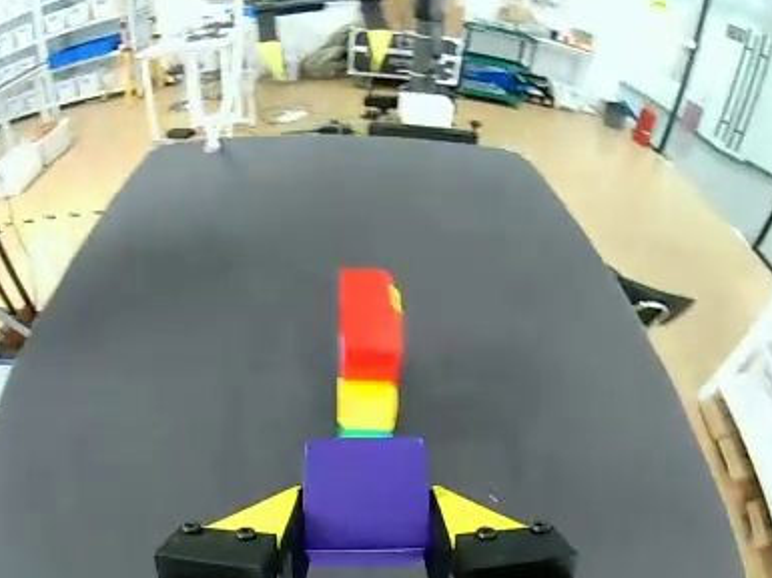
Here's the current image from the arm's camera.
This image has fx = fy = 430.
Query: Determine the physical width of the purple cube at (363, 492).
Result: 33 mm.
Query: Estimate depth: the purple cube at (363, 492).
Result: 106 mm.
